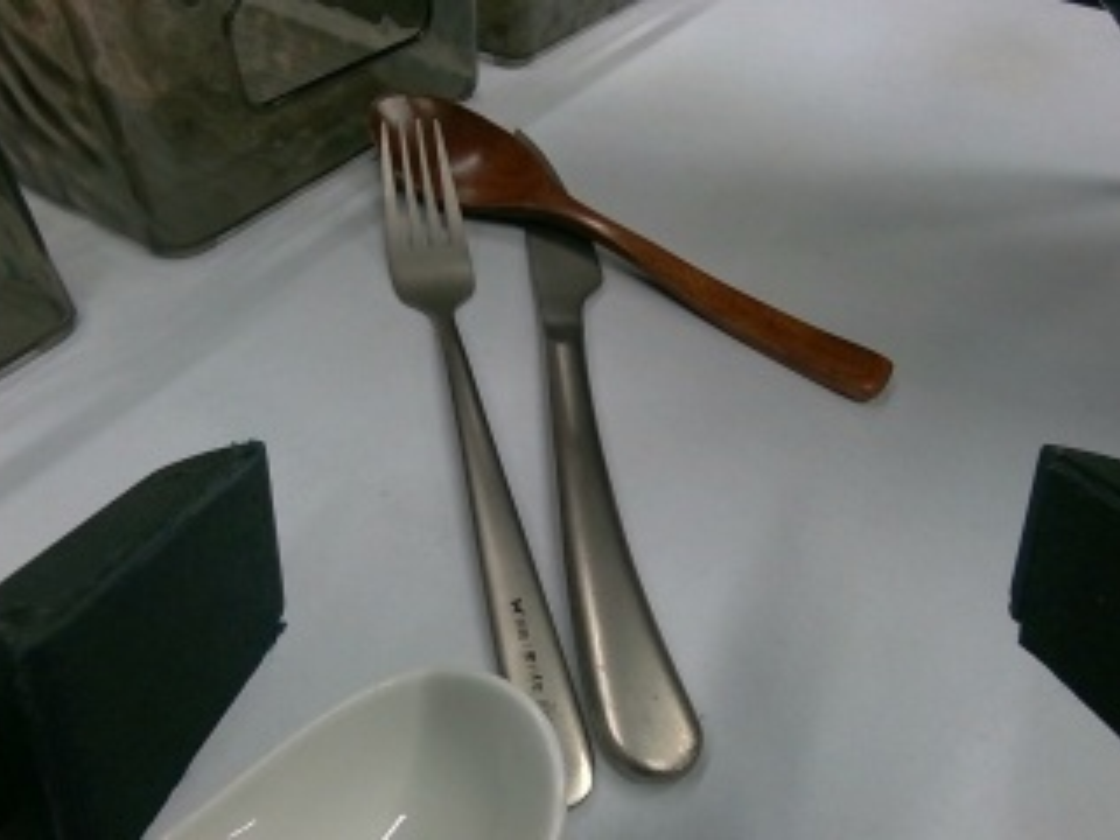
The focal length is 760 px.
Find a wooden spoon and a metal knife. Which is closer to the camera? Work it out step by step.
Wooden spoon: at (677, 271), depth ≈ 22.4 cm
Metal knife: at (589, 526), depth ≈ 16.4 cm
Comparison: 16.4 < 22.4
Closer to the camera: metal knife
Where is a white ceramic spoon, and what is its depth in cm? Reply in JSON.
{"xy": [397, 771], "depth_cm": 12.2}
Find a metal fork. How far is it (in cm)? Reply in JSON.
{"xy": [474, 456], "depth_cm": 17.4}
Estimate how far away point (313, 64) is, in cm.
22.5
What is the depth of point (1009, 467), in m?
0.194
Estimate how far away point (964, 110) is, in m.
0.340
